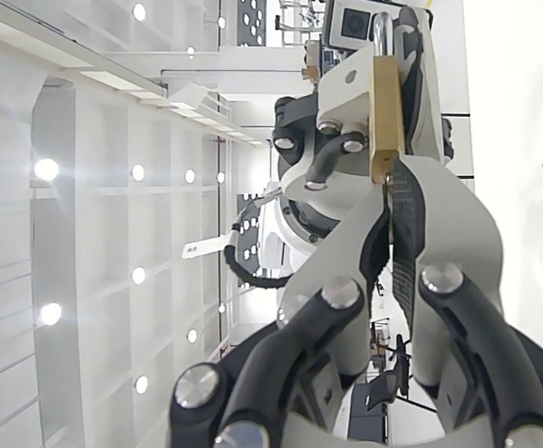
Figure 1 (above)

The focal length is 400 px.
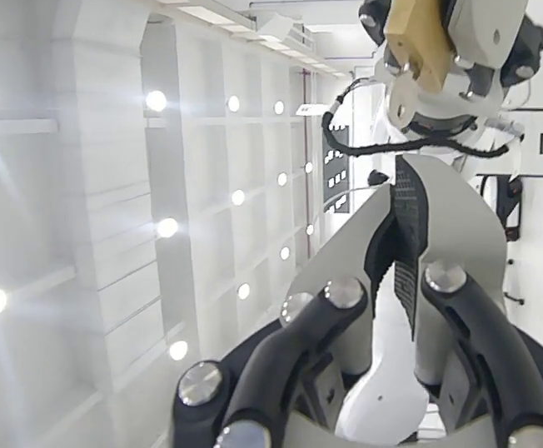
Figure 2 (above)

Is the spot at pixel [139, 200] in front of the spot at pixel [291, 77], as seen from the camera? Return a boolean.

true

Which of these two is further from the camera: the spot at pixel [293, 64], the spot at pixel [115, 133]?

the spot at pixel [293, 64]

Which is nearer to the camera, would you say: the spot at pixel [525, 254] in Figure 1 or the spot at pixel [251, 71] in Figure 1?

Looks like the spot at pixel [525, 254] in Figure 1.

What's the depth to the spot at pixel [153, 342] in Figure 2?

4.57 m or so.

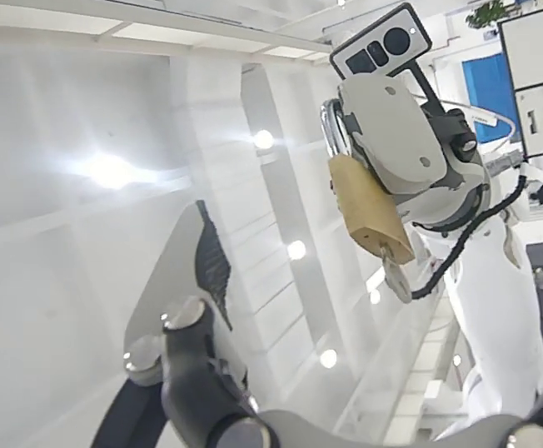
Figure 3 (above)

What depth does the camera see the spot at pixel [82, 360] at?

Depth: 3.78 m.

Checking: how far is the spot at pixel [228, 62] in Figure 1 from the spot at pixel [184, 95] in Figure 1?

Somewhere around 0.71 m.

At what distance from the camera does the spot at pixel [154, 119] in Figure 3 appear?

About 4.32 m.

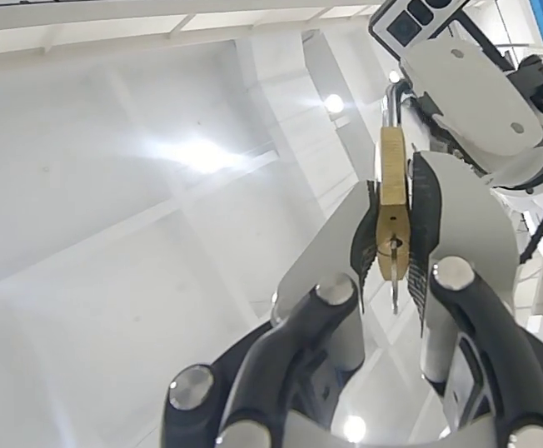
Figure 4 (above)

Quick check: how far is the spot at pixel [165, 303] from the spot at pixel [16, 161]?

Roughly 1.51 m in a straight line.

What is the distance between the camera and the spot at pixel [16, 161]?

I'd estimate 3.17 m.

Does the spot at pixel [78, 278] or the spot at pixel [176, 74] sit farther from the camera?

That's the spot at pixel [176, 74].

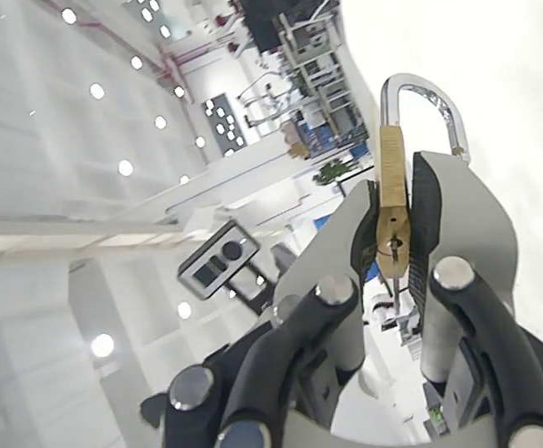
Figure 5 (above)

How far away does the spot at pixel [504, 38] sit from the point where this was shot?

Close to 0.18 m.

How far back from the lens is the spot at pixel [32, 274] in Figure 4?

3.12 m or so.

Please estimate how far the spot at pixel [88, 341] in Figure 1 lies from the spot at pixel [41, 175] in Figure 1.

1.79 m

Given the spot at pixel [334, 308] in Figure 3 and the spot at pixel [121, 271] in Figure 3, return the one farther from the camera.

The spot at pixel [334, 308] in Figure 3 is the more distant one.

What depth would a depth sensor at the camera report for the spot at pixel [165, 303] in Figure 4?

The camera is 3.65 m from the spot at pixel [165, 303] in Figure 4.

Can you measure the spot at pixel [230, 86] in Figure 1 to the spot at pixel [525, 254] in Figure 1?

About 5.30 m.

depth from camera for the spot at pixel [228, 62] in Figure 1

Close to 5.23 m.

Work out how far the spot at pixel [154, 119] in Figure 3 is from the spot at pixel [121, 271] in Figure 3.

Straight line: 1.52 m.

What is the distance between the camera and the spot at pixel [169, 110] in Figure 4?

Looks like 3.89 m.

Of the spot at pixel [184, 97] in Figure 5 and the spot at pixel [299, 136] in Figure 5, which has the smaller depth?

The spot at pixel [299, 136] in Figure 5 is closest.

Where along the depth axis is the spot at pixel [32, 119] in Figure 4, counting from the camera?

Estimated at 3.26 m.

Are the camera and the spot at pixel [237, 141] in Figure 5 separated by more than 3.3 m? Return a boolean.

true

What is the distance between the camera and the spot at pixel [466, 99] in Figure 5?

0.26 m, roughly.

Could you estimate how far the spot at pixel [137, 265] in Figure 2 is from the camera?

The camera is 4.33 m from the spot at pixel [137, 265] in Figure 2.

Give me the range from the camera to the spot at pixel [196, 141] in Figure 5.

7.15 m.

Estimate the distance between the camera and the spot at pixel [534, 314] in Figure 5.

Depth: 0.38 m.

